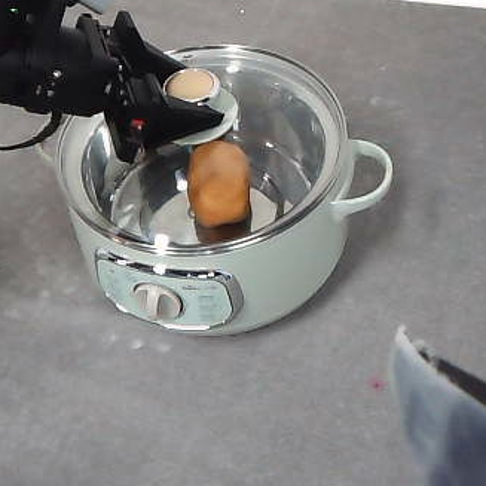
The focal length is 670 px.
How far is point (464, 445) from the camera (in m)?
0.108
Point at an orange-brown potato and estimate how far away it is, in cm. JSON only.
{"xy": [219, 186], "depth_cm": 56.3}
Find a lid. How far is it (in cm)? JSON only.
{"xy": [289, 116], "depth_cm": 58.8}
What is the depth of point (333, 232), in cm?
53.5
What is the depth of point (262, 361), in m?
0.564
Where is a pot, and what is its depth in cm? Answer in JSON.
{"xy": [283, 272], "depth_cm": 51.3}
